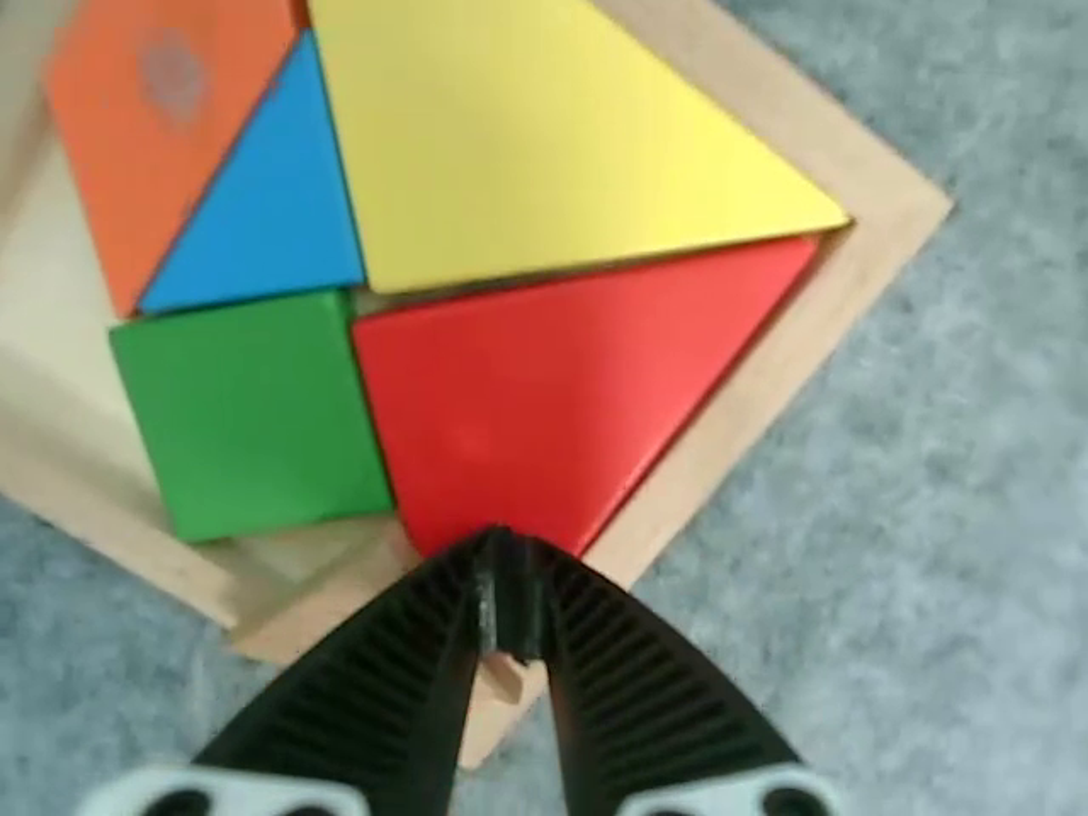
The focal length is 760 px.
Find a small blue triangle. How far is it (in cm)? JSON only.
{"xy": [269, 233], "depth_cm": 10.9}
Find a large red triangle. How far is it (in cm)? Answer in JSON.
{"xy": [527, 403], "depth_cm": 11.5}
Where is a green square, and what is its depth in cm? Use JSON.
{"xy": [247, 400], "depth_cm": 11.5}
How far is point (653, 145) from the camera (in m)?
0.105
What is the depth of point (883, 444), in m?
0.126
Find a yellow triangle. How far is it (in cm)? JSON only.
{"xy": [519, 140], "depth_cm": 10.5}
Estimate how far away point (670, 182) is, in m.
0.106
